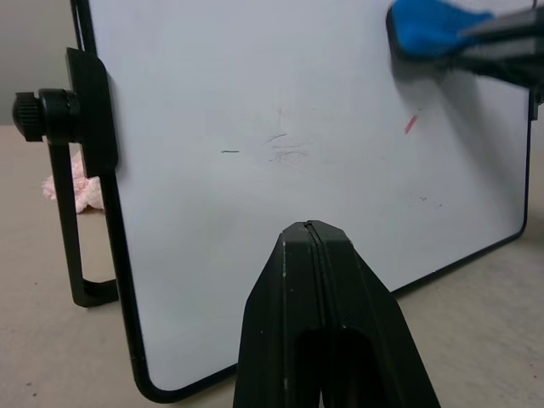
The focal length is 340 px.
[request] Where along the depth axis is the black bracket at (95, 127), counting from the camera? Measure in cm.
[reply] 10 cm
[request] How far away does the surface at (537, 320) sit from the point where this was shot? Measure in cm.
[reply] 18 cm
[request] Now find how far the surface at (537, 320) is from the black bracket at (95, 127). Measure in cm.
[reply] 22 cm
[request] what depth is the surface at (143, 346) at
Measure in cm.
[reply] 12 cm
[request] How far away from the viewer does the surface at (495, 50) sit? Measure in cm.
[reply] 15 cm
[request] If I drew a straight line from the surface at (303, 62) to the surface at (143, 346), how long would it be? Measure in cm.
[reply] 13 cm
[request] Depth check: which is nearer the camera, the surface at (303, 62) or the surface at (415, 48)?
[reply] The surface at (303, 62)
